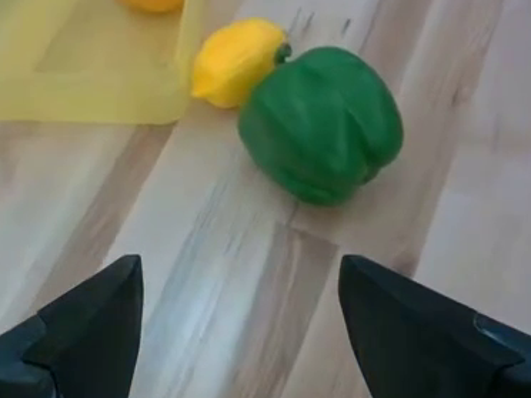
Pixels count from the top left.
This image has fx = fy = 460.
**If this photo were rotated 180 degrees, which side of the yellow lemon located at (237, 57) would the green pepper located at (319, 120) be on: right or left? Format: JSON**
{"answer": "left"}

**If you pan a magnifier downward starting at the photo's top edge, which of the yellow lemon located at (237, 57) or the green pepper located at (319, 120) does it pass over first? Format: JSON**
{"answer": "the yellow lemon"}

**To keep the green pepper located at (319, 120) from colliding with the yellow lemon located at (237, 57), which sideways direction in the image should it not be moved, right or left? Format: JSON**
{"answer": "left"}

